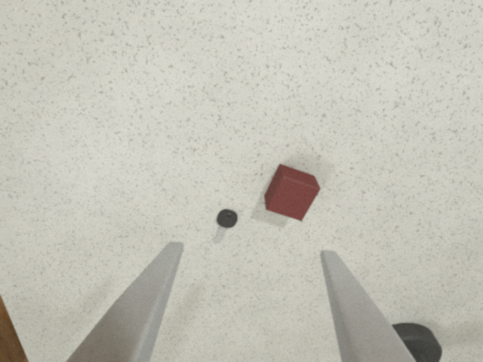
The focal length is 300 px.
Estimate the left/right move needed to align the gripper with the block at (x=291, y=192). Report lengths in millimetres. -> 30mm to the right
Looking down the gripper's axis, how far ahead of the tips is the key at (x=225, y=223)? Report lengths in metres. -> roughly 0.123m
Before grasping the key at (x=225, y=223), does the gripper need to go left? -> yes
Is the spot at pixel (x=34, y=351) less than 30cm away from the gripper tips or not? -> no
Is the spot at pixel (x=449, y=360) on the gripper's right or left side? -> right
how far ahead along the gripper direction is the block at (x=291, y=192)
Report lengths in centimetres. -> roughly 10.5cm
